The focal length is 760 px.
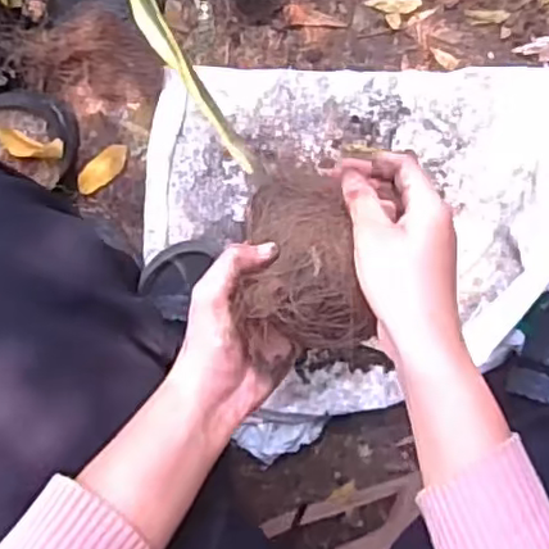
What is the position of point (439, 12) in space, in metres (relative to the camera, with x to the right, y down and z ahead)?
(0.183, -0.291, 0.801)

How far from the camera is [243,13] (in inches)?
33.03

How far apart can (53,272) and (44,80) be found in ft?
1.608

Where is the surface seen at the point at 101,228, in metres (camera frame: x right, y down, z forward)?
(-0.180, -0.053, 0.831)

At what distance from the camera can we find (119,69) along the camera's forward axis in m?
0.838

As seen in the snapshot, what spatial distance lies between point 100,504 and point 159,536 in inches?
1.50

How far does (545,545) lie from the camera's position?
37.5 centimetres

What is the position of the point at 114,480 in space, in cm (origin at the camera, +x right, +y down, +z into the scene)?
(-8.1, 10.4, 43.1)

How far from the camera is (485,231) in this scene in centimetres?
78.6

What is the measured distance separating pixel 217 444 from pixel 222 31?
0.534m

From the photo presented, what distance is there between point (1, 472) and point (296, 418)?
1.405 feet

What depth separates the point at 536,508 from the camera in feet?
1.258

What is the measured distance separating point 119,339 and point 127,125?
45.8 cm

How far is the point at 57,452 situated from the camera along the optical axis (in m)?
0.438

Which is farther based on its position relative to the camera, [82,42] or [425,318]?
[82,42]

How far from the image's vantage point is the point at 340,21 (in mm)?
823

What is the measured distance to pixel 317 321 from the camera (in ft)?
1.453

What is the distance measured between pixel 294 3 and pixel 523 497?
24.27 inches

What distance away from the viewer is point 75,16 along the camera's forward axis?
795 millimetres
